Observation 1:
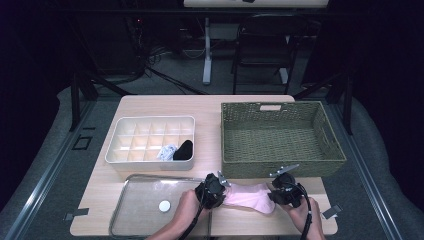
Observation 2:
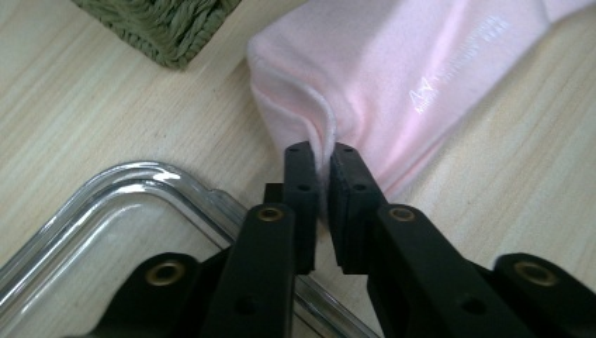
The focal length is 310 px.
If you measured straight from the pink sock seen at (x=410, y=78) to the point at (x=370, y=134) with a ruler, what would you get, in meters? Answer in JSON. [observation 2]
{"estimate_m": 0.024}

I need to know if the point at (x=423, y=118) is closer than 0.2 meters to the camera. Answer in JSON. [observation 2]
{"estimate": true}

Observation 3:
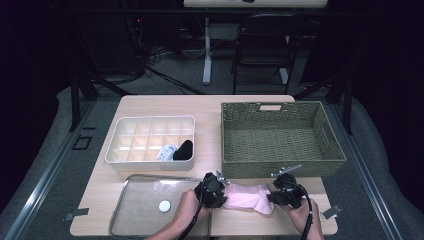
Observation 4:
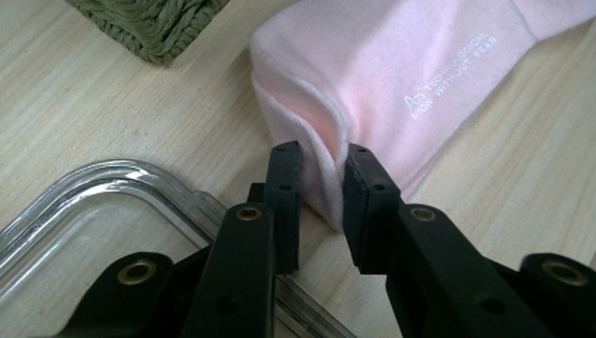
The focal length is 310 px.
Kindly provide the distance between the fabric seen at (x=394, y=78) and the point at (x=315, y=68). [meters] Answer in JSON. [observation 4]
{"estimate_m": 0.027}

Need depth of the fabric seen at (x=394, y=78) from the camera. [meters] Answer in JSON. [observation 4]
{"estimate_m": 0.100}

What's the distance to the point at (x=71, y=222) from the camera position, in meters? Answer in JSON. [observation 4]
{"estimate_m": 0.102}

